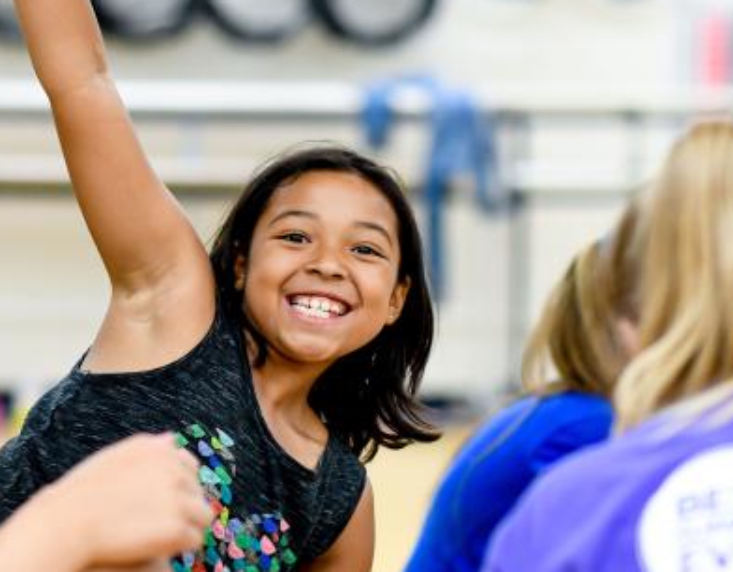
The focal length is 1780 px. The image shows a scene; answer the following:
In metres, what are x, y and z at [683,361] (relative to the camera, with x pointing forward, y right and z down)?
(1.34, 0.24, 0.06)

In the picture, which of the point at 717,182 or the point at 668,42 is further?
the point at 668,42

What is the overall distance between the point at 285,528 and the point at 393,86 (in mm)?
5191

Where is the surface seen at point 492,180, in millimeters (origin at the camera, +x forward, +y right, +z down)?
(6855, 486, -407)

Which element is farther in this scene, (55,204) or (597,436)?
(55,204)

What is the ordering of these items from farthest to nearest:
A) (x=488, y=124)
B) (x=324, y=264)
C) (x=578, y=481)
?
(x=488, y=124) > (x=324, y=264) > (x=578, y=481)

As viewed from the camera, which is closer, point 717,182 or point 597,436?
point 717,182

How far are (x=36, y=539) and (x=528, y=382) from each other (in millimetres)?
1065

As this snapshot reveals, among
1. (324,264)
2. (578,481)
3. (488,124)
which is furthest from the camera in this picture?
(488,124)

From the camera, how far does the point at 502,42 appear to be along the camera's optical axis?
7.72m

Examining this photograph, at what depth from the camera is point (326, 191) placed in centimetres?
204

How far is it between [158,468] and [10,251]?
6.31 m

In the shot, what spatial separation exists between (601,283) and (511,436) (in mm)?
390

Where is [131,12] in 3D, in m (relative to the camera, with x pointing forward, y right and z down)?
(7.40, -0.98, -1.15)

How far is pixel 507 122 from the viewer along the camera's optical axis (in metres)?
7.22

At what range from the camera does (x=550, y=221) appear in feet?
25.3

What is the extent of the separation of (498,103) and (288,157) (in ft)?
16.3

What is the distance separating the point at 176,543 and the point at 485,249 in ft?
20.8

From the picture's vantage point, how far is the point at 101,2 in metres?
7.36

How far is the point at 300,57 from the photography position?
25.2 ft

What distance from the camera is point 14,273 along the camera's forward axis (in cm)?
758

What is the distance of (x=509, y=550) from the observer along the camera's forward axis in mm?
1304

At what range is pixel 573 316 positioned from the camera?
217cm
